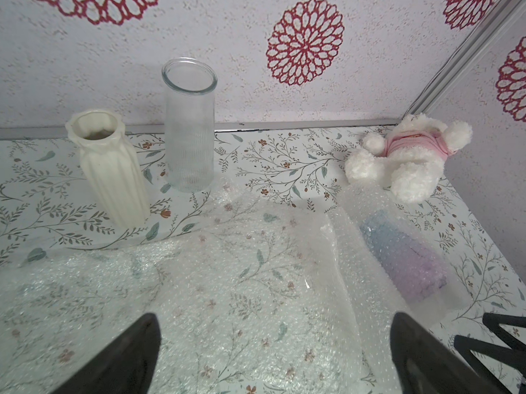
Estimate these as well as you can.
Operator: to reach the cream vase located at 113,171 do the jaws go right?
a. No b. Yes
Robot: a. No
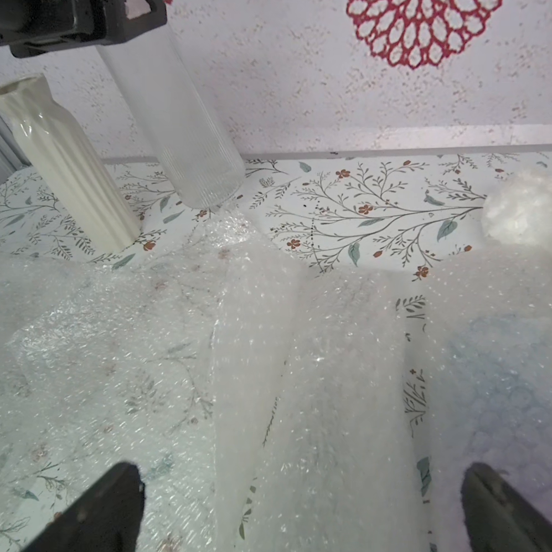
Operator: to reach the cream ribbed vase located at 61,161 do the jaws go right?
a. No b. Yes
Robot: a. No
